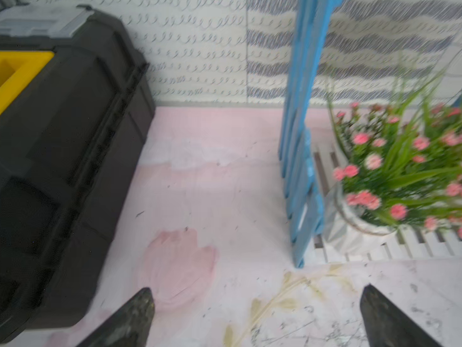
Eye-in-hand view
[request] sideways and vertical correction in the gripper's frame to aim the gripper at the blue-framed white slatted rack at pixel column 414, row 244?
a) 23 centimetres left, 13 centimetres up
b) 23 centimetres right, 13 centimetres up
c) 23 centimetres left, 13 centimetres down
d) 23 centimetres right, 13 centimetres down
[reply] d
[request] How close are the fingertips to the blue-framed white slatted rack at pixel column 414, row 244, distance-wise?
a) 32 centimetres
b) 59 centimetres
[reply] a
